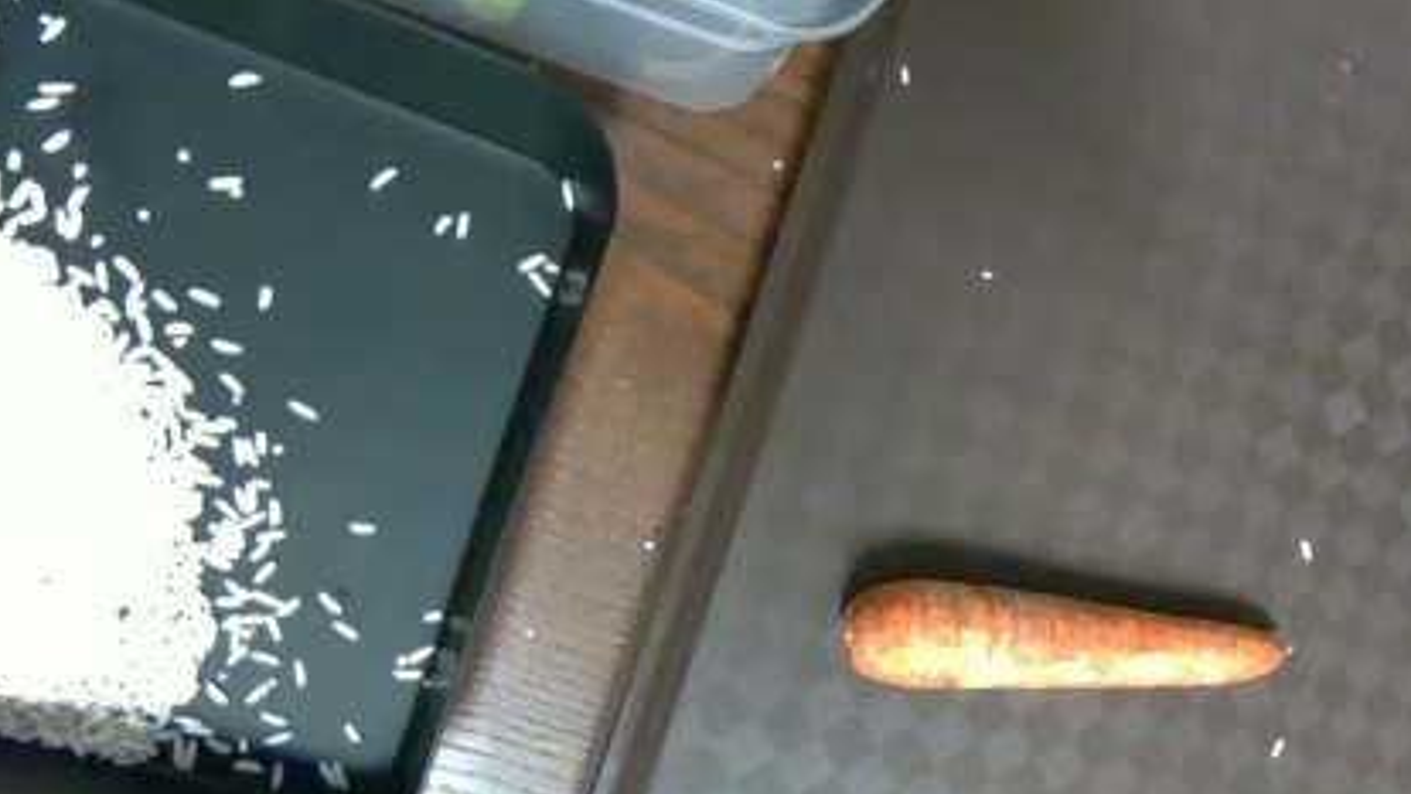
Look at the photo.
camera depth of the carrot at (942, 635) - 28 centimeters
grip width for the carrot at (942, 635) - 2 centimeters
